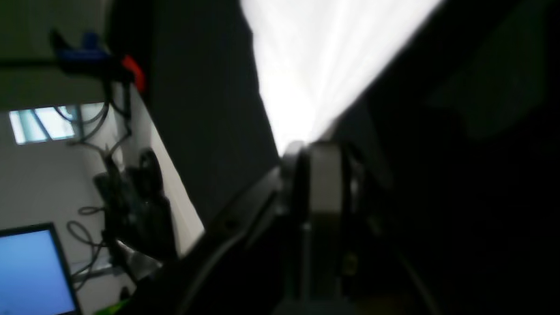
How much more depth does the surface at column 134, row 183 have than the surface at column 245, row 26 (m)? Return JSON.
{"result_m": 0.325}
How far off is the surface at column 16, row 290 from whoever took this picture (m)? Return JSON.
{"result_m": 0.856}
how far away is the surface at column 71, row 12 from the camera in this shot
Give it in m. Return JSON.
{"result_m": 0.615}
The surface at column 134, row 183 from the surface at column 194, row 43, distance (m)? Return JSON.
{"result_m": 0.307}
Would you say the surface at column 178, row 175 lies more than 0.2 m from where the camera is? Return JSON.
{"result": true}
